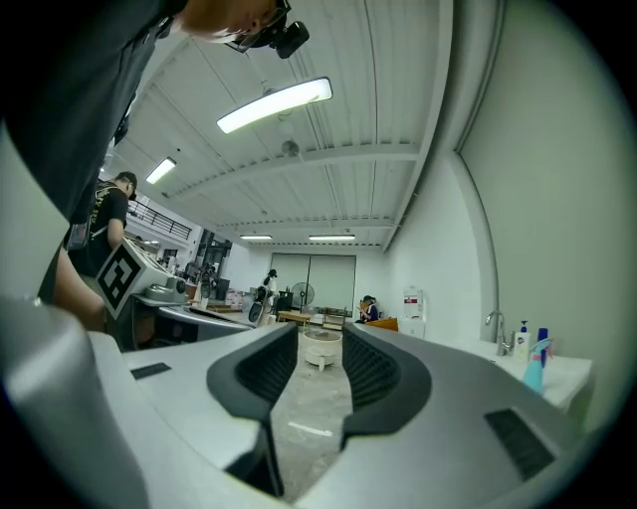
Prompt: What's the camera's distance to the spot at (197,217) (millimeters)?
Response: 3655 mm

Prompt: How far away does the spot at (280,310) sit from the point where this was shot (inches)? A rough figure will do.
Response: 177 in

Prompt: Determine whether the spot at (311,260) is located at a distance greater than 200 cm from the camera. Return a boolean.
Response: true

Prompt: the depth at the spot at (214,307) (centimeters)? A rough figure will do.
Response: 405 cm

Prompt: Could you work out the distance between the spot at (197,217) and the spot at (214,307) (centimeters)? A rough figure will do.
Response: 285 cm

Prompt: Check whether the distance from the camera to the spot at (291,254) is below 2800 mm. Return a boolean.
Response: false

